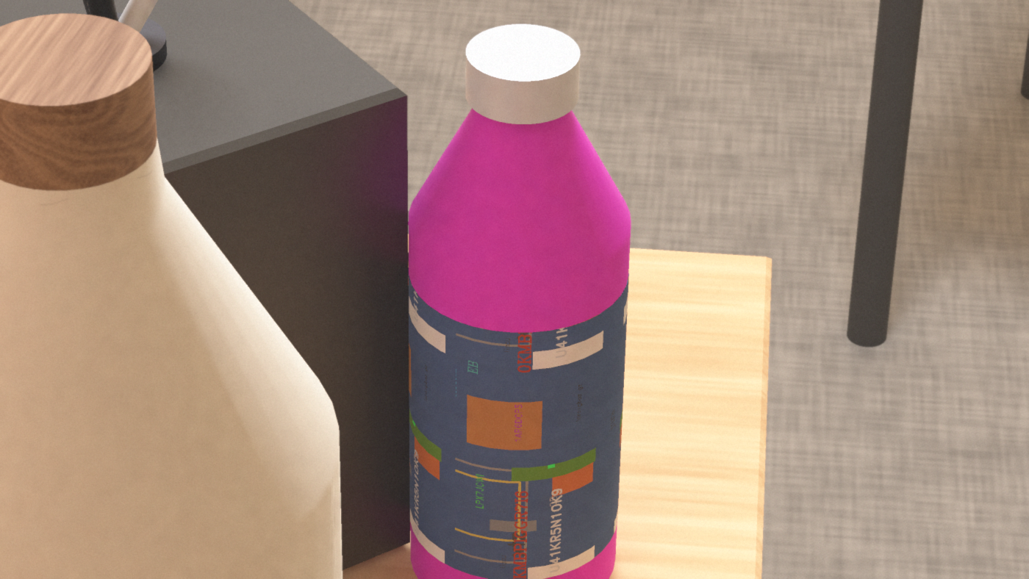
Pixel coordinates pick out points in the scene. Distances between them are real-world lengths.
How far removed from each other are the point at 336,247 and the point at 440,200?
0.106 ft

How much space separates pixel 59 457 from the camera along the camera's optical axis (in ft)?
1.54

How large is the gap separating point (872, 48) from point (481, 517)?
159.9cm

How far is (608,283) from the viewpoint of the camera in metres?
0.77

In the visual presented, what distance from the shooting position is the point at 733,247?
2.11 meters

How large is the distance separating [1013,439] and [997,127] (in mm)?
406

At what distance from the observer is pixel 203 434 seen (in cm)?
47.9

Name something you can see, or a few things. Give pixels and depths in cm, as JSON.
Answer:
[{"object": "bottle", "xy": [517, 328], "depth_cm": 76.6}]

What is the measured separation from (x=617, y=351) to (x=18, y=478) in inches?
13.34

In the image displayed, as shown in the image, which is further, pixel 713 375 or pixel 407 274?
pixel 713 375

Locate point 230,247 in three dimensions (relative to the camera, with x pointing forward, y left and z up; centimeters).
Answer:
(75.3, 7.5, 1.1)

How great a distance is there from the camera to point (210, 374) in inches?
18.91

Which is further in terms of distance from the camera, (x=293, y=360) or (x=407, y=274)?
(x=407, y=274)

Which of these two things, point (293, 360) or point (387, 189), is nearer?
point (293, 360)

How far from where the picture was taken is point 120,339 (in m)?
0.47

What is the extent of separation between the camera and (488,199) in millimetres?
756

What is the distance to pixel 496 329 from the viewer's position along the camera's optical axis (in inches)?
30.19

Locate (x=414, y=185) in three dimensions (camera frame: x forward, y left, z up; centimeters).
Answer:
(216.9, 7.6, 7.9)
